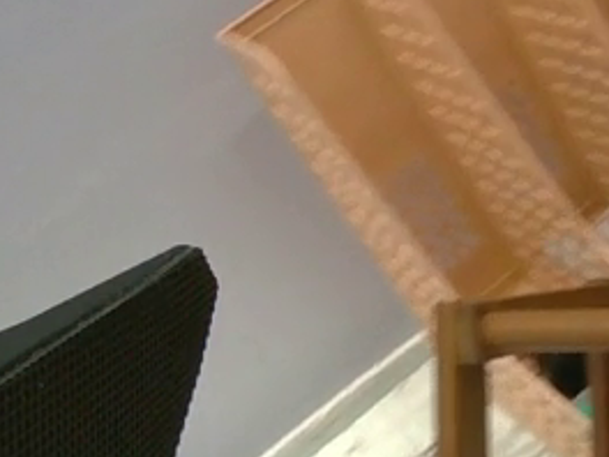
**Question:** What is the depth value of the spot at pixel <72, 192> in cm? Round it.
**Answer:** Roughly 63 centimeters.

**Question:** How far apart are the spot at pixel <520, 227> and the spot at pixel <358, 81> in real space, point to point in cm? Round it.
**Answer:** Roughly 14 centimeters.

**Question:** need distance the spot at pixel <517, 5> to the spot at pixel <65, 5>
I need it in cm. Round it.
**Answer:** Roughly 26 centimeters.

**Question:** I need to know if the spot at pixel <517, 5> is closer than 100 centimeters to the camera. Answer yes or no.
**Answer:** Yes.

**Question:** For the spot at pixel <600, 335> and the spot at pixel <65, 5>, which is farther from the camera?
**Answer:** The spot at pixel <65, 5>.

